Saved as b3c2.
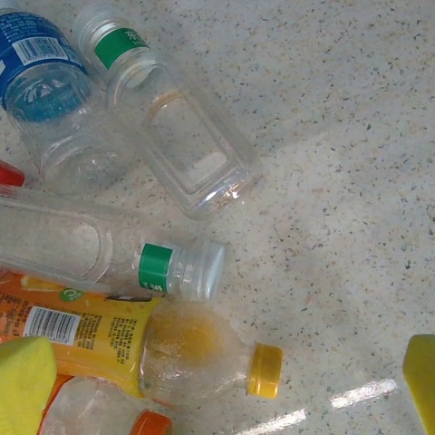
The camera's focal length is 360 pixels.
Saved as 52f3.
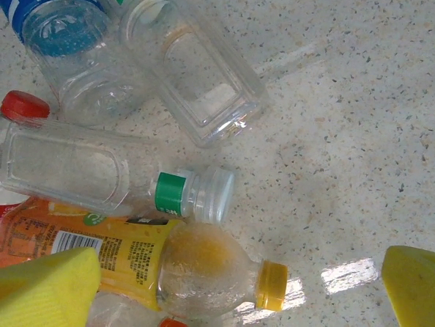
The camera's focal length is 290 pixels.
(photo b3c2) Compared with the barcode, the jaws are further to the right in the image.
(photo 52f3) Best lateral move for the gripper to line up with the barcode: left.
